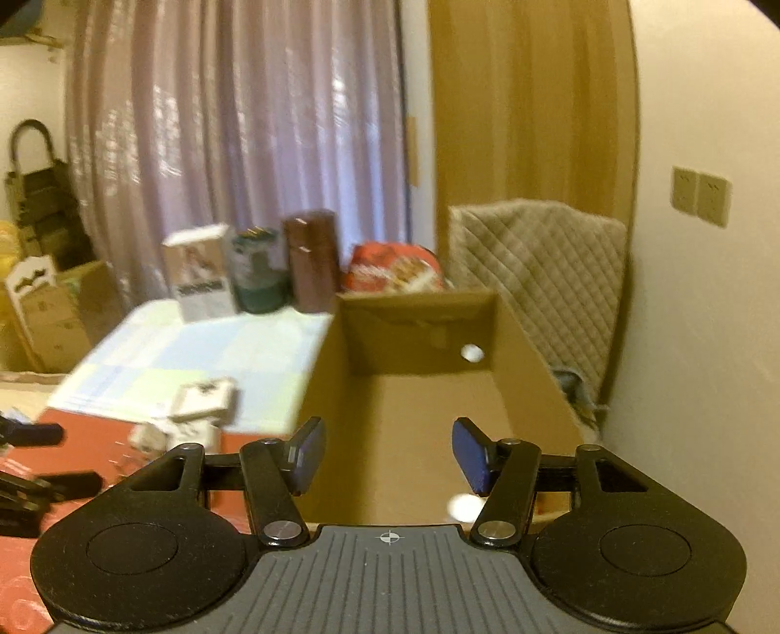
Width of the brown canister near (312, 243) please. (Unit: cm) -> 10 cm
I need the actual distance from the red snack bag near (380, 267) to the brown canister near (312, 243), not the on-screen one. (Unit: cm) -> 14 cm
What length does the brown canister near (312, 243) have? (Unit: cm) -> 20 cm
